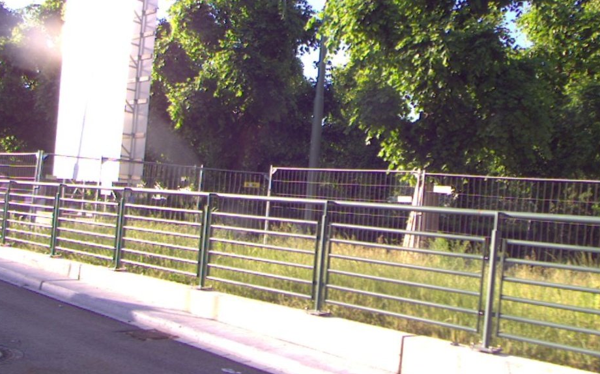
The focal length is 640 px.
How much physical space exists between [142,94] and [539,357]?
37.5 ft

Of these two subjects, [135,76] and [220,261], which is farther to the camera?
[135,76]

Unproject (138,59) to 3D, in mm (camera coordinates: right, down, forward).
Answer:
(-3728, -2825, 15164)

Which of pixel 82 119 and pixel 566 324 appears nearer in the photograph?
pixel 566 324

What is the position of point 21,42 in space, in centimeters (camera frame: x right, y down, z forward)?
(-1188, -591, 2814)

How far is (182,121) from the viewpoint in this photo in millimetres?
17528

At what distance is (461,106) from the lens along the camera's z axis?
16706mm

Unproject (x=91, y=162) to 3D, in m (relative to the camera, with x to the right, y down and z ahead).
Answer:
(-4.84, -0.54, 15.10)

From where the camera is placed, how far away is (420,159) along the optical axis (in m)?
14.8

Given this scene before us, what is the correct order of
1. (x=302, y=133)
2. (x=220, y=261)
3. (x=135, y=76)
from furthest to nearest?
(x=302, y=133), (x=135, y=76), (x=220, y=261)

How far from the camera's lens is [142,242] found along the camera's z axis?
36.8 feet

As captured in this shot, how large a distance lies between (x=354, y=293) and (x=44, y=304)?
439 centimetres

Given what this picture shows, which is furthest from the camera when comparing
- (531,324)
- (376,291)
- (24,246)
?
(24,246)

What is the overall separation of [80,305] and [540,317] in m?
5.94

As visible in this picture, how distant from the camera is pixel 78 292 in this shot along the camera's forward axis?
9.08 metres

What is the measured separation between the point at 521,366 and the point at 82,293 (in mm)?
6174

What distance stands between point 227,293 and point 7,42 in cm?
2955

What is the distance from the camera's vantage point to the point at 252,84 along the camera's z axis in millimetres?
17461

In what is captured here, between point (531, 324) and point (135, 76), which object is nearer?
point (531, 324)

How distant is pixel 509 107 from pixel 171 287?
7.79 m

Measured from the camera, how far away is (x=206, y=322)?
7.77 meters

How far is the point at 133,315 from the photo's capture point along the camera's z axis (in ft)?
26.2

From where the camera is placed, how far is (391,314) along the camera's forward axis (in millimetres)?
6361
